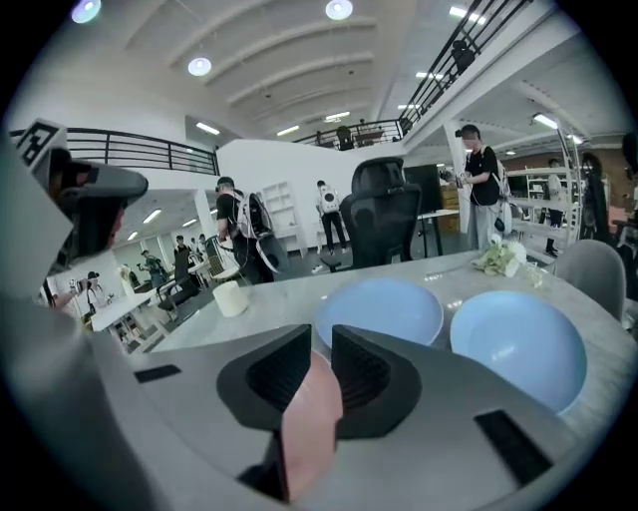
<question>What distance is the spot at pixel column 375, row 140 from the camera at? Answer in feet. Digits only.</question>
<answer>13.8</answer>
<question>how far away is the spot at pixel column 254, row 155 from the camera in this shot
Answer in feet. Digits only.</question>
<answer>10.9</answer>
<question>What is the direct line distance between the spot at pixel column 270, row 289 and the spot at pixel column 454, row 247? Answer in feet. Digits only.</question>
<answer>9.9</answer>
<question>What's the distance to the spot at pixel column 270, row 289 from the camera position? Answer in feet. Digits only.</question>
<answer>1.8</answer>
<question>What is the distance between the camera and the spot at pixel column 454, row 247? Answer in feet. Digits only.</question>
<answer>6.9</answer>
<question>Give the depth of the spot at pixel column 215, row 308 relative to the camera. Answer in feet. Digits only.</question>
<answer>1.6</answer>
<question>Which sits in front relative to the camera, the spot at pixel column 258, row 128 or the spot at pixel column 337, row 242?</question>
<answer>spot at pixel column 337, row 242</answer>
